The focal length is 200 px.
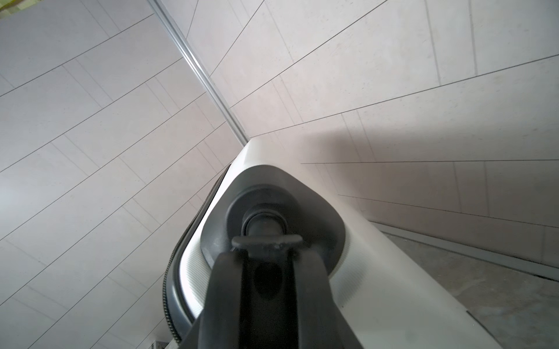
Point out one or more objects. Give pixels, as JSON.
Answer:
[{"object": "black caster wheel", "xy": [265, 223]}]

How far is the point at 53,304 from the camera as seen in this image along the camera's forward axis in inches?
22.67

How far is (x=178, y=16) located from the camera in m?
0.651

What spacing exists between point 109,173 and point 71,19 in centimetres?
42.4

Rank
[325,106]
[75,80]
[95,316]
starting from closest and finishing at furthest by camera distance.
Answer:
[325,106], [75,80], [95,316]

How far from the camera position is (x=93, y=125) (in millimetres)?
602

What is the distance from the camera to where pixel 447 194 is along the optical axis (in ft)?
1.280

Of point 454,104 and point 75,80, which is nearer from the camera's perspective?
point 454,104

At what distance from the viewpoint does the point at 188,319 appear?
0.349 ft

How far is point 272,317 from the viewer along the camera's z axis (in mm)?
63

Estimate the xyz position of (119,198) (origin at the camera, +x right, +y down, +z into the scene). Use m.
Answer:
(-0.502, 0.047, 0.643)

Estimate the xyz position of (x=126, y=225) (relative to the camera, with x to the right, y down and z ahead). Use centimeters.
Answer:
(-48.9, 13.2, 65.5)

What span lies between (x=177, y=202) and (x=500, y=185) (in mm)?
840

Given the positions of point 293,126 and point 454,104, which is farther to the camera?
point 293,126

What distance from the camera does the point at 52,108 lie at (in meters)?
0.553

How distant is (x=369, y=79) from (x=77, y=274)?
3.020 ft

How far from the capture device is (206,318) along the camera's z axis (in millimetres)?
54

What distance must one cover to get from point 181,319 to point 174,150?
0.712 meters
